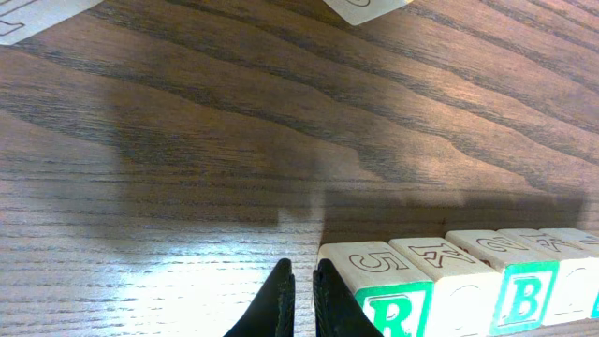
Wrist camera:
What depth does the camera see the surface at 16,204 at? Answer in a sentence.
The camera is 85 mm from the surface at 16,204.

Work out how far the surface at 56,219 is from the surface at 448,322. Tell me briefly.
Best guess: 131 mm.

Is it the case that the surface at 423,174 lies farther from the camera than the surface at 47,105? Answer yes or no.
Yes

